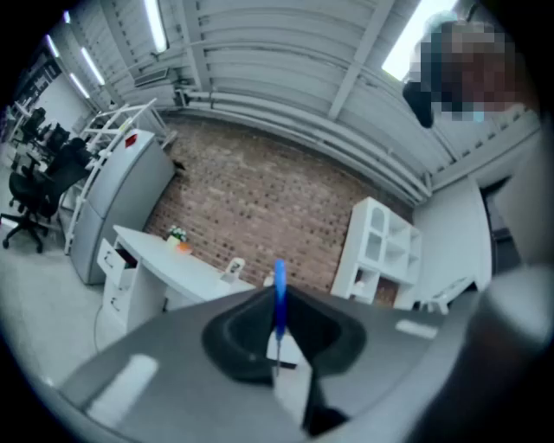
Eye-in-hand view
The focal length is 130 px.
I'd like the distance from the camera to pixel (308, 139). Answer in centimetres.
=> 146.0
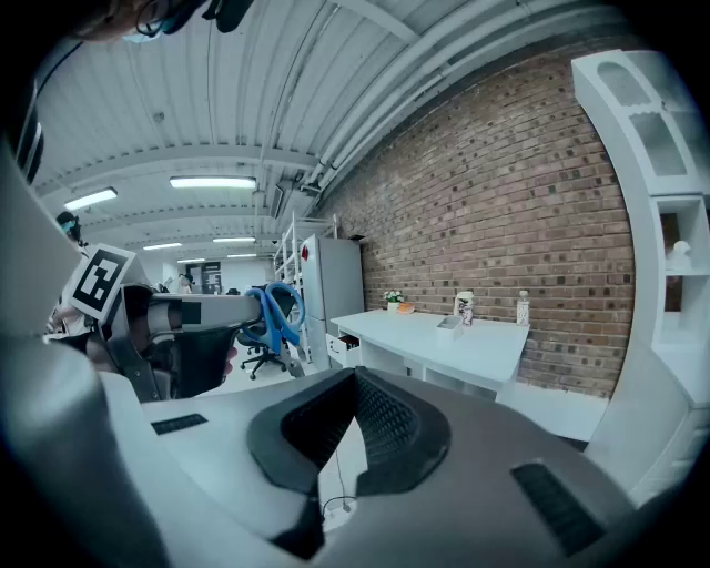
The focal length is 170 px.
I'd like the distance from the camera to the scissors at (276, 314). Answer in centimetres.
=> 17.2
